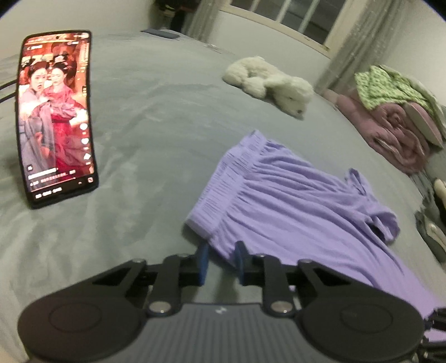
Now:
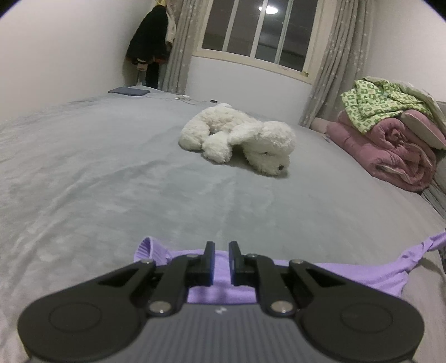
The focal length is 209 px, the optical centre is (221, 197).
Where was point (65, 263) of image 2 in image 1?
[169, 124]
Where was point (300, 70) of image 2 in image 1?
[322, 43]
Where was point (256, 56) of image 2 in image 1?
[281, 22]
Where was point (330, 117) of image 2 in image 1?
[341, 91]
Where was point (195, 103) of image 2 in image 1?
[221, 53]
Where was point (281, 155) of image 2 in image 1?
[302, 102]
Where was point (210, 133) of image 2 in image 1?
[248, 76]
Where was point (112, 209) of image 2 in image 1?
[193, 104]
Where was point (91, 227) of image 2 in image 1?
[182, 110]
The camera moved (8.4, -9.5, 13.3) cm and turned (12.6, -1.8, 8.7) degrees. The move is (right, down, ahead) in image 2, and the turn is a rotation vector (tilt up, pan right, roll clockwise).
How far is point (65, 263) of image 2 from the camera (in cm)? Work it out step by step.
In image 1: (169, 124)
Lens distortion: too large to triangulate
Depth ≈ 15.9 cm
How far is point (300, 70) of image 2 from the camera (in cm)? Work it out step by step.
In image 1: (322, 43)
Lens distortion: too large to triangulate
Depth ≈ 203.6 cm
